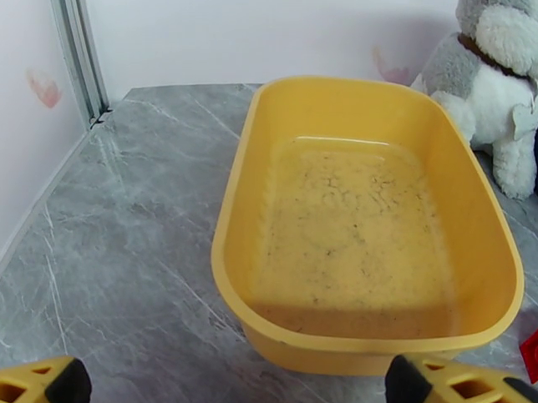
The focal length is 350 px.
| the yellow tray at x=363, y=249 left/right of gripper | Right |
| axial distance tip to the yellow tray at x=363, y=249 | 13.2cm |
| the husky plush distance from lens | 21.0cm |
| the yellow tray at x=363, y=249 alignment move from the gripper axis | Right 8.4cm and down 4.8cm |
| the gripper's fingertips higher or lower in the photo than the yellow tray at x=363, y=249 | Lower |
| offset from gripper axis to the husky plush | Right 19.6cm and up 8.4cm |
